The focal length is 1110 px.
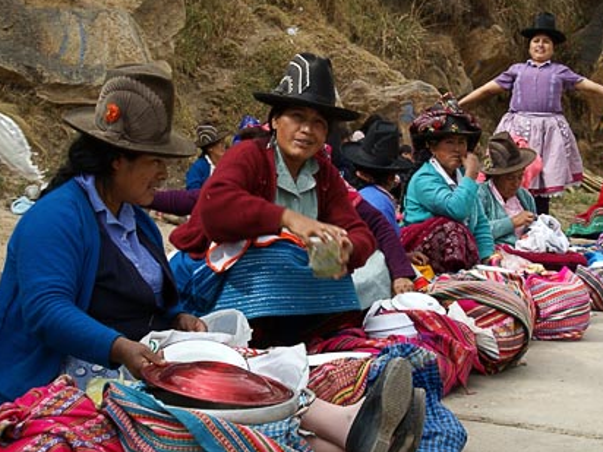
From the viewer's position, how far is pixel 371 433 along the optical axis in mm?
3195

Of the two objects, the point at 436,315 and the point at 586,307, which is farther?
the point at 586,307

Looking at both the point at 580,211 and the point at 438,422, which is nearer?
the point at 438,422

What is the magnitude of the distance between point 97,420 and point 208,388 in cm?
31

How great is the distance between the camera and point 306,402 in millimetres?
3326

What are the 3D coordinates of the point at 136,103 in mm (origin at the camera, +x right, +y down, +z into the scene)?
(-516, -385, 3515)

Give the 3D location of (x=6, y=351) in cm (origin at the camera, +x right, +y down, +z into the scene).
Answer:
(-89, 38, 337)

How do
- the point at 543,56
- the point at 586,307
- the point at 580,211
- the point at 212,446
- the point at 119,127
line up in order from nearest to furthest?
the point at 212,446 < the point at 119,127 < the point at 586,307 < the point at 543,56 < the point at 580,211

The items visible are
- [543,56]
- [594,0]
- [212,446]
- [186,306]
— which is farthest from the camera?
[594,0]

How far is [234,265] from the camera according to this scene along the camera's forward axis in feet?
13.9

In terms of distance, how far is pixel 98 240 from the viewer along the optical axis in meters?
3.42

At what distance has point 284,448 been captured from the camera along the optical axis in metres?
2.97

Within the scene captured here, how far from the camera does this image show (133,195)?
3.57 m

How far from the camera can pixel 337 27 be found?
1522cm

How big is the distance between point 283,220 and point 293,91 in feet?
1.75

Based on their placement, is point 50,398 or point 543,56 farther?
point 543,56

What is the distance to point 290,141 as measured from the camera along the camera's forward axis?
13.8 feet

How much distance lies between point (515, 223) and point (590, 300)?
2.48ft

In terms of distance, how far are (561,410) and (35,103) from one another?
658 cm

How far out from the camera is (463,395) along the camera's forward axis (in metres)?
4.71

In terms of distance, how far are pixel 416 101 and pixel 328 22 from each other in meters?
3.02

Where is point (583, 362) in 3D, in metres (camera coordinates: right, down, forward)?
(1.40, 0.68, 5.46)

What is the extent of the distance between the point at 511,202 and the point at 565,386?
258 cm
